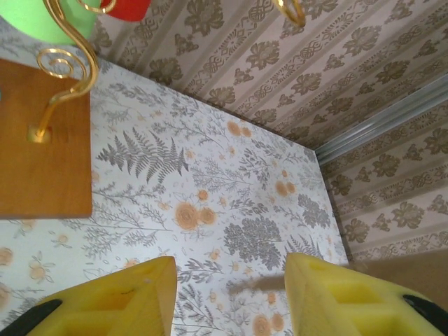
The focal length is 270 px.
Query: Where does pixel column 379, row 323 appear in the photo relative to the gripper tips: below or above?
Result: below
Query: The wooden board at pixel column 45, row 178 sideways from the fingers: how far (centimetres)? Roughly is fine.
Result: left: 22
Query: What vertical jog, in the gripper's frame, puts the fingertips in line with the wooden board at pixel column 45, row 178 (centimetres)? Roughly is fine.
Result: down: 8
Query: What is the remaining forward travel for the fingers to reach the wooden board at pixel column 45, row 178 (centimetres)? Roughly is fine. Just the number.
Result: 21
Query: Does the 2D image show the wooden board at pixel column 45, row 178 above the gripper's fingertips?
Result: yes
